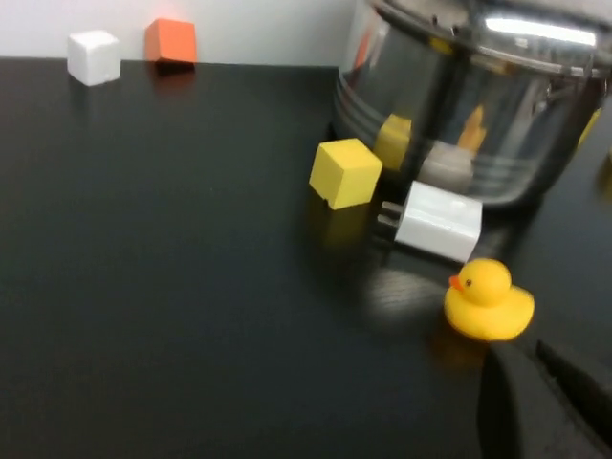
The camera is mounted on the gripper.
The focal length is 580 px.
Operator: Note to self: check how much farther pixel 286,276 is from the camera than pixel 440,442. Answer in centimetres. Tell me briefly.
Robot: Roughly 6.5 cm farther from the camera.
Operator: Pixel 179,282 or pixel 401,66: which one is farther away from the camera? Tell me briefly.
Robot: Pixel 401,66 sits farther back.
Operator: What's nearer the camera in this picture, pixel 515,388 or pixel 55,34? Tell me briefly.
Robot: Pixel 515,388 is nearer the lens.
